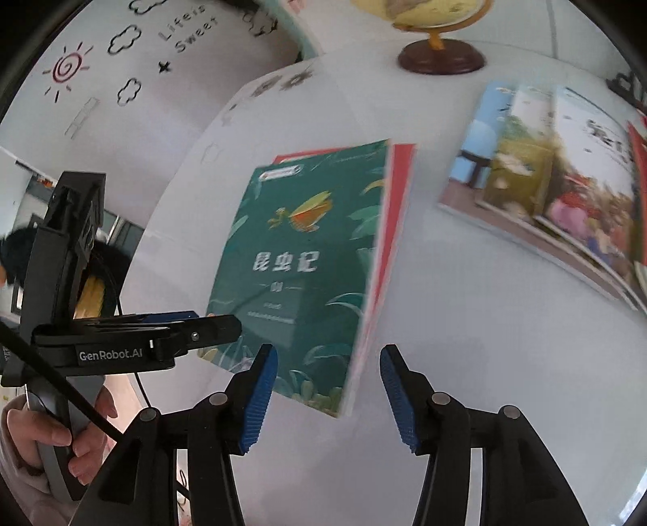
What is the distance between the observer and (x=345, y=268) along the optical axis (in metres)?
0.178

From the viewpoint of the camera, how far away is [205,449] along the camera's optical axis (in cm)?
5.4

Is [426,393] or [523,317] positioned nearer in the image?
[426,393]

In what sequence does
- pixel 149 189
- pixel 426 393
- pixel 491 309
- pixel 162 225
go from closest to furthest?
pixel 426 393 → pixel 491 309 → pixel 162 225 → pixel 149 189

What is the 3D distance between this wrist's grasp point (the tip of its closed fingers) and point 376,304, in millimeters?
55

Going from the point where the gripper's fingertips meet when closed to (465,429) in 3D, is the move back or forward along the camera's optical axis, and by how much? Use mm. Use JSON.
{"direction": "back", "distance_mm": 69}

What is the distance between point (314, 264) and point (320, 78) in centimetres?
37.3

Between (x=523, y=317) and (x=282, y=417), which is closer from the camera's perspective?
(x=523, y=317)

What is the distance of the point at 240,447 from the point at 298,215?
7.53 inches

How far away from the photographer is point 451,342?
13.9 cm

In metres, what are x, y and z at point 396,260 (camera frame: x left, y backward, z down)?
(-0.051, -0.174, -0.017)

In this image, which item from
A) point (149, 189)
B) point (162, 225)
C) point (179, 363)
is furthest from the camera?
point (149, 189)

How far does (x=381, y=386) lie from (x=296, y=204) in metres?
0.172

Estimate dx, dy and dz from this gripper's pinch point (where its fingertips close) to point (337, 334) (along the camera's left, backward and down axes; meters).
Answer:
(-0.007, -0.038, -0.003)

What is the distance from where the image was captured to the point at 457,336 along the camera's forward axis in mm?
139

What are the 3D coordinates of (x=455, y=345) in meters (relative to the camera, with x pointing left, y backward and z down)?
(-0.081, -0.138, 0.038)

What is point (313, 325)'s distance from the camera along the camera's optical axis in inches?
6.99

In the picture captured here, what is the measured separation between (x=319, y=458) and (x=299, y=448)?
0.018m

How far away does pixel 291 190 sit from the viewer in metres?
0.235

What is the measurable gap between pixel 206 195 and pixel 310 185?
0.703 ft

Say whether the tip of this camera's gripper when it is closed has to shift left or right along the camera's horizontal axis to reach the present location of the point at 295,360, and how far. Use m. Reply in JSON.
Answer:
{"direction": "left", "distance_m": 0.023}

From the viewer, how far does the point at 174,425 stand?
0.221 feet

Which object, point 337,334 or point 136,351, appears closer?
point 136,351

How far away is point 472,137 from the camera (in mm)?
159

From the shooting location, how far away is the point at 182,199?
0.392 meters

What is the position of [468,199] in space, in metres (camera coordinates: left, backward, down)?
(-0.101, -0.148, -0.061)

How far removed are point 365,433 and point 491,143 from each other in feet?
0.802
